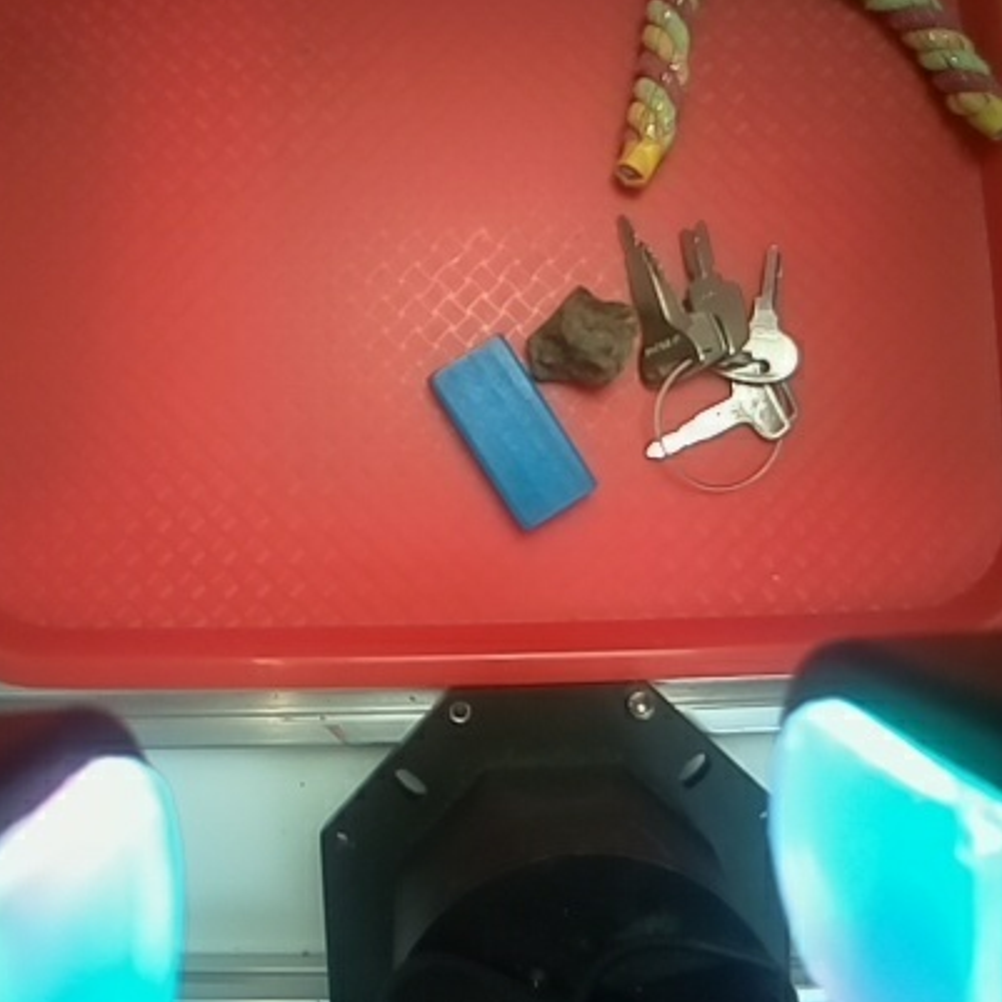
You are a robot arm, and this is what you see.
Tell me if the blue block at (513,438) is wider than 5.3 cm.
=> nope
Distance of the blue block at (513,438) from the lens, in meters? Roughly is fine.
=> roughly 0.27 m
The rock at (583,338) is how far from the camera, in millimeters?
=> roughly 257 mm
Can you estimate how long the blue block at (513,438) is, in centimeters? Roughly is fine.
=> roughly 6 cm
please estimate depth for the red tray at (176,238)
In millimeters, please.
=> roughly 290 mm
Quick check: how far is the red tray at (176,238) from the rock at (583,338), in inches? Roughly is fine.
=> roughly 6 in
